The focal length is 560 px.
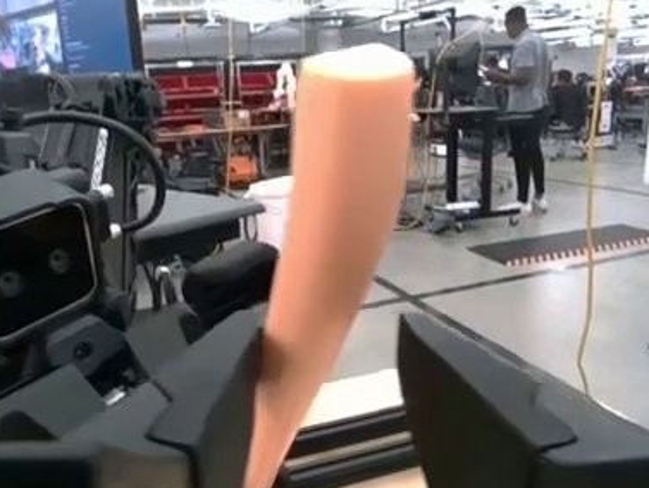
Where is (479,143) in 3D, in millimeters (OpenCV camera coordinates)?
(1281, -833, 4780)

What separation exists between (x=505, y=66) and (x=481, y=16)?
3.469 feet

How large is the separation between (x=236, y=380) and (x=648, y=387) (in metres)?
2.603

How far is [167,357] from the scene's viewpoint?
19.1 centimetres

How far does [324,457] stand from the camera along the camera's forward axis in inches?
21.09

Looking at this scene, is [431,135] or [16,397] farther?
[431,135]

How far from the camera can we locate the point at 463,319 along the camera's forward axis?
2.932 metres

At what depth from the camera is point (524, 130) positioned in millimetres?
4478

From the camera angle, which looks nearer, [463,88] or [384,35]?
[463,88]

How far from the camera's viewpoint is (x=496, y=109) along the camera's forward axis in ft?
14.693

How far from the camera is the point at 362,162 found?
0.086 m

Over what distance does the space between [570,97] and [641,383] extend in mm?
4003

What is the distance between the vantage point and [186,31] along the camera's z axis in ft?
16.516

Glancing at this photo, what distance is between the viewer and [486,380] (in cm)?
7.8

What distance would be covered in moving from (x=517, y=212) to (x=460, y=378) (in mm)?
4995

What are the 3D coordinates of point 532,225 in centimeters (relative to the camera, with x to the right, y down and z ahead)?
(162.6, -14.9, 454.1)

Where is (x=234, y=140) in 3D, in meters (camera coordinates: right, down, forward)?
(-0.879, -1.007, 5.398)

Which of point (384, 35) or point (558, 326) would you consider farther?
point (384, 35)

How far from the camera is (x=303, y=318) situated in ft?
0.333

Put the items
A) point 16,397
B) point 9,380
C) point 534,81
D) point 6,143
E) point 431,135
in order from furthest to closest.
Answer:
1. point 431,135
2. point 534,81
3. point 6,143
4. point 9,380
5. point 16,397

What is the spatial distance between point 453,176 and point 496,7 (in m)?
1.786

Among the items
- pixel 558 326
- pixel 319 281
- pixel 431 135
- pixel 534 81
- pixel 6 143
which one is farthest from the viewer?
pixel 431 135

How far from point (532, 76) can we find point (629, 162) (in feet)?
7.937
